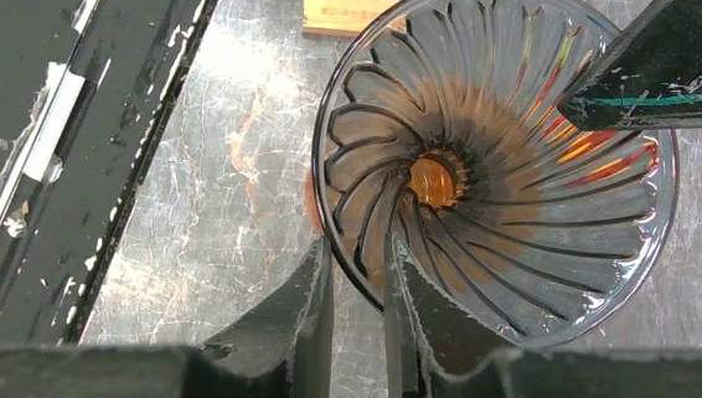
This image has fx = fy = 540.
How far is the spot at pixel (140, 171) from me, looking through this camera in metres? Roughly is fine. Answer: 0.35 metres
how much further is the spot at pixel (278, 45) than the spot at pixel (448, 236) from the cam
(Unit: metres) Roughly is fine. Answer: 0.17 metres
Say how far the spot at pixel (531, 129) is from the spot at pixel (448, 236). (Unit: metres) Roughly is fine. Answer: 0.05 metres
Is the spot at pixel (473, 81) located more distant from the camera compared to the spot at pixel (50, 282)? Return a boolean. Answer: False
